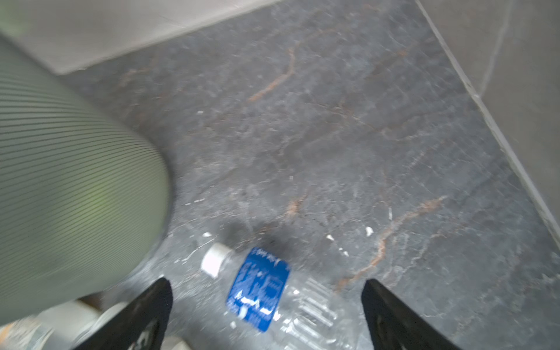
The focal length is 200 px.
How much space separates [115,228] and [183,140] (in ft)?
0.49

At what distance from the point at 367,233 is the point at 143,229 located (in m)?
0.27

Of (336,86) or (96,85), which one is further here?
(96,85)

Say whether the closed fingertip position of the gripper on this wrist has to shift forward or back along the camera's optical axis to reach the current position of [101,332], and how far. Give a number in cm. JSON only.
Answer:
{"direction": "back", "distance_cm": 3.2}

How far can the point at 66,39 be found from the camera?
345mm

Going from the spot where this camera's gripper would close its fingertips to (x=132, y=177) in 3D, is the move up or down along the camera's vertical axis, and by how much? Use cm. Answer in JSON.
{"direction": "up", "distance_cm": 4.8}

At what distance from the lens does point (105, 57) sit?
0.37 metres

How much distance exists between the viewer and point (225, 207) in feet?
0.89

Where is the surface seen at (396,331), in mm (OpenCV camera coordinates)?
(47, 53, 71)

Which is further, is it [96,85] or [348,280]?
[96,85]

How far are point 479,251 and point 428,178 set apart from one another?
88mm

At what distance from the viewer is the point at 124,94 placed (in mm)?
343

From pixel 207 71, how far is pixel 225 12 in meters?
0.13

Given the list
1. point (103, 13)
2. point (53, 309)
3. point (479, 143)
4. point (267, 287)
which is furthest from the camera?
point (103, 13)

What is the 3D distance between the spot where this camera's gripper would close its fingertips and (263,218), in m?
0.17

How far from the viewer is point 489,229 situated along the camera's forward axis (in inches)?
8.84

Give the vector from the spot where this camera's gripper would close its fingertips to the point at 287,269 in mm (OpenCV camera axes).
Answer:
(22, 40, 107)

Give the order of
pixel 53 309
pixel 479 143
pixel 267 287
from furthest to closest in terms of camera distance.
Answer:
1. pixel 479 143
2. pixel 53 309
3. pixel 267 287

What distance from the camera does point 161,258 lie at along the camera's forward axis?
0.871ft

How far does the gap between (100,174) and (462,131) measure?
1.349 ft

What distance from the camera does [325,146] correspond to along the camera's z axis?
0.896ft

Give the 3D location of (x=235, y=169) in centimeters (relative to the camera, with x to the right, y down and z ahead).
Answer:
(-4.6, -0.7, 28.2)

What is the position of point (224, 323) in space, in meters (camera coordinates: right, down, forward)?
(-0.052, 0.168, 0.237)

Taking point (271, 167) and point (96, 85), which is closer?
point (271, 167)

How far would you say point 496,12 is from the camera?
266mm

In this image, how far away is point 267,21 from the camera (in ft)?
1.12

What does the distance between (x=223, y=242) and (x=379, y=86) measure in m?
0.30
